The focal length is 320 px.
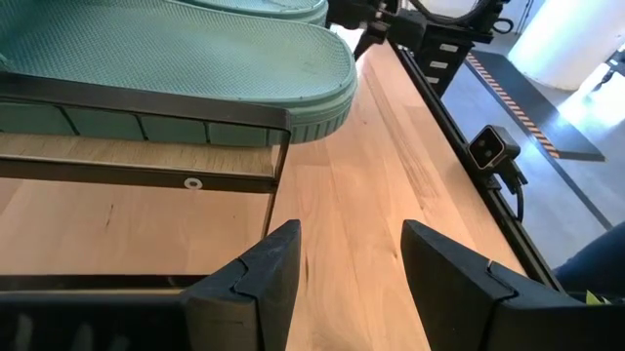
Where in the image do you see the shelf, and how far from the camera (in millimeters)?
(137, 171), 96 millimeters

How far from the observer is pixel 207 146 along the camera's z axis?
0.097 metres

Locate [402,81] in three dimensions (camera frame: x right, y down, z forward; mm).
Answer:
(152, -169, 547)

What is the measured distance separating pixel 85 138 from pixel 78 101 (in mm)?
21

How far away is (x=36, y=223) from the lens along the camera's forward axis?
0.822 feet

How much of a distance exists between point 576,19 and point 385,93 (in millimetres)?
2723

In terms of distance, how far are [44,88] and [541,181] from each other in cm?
208.2

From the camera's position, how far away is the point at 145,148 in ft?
0.314

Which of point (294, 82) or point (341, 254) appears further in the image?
point (341, 254)

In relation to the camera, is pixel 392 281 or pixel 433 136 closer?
pixel 392 281

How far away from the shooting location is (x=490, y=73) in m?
2.550

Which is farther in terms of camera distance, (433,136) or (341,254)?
(433,136)

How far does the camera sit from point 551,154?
1921mm

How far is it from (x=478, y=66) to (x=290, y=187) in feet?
9.152

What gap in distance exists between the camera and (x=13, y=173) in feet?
0.304

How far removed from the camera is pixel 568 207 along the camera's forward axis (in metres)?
1.607

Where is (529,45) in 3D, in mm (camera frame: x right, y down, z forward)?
(1771, -1103, 2584)

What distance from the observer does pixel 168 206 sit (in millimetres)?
289
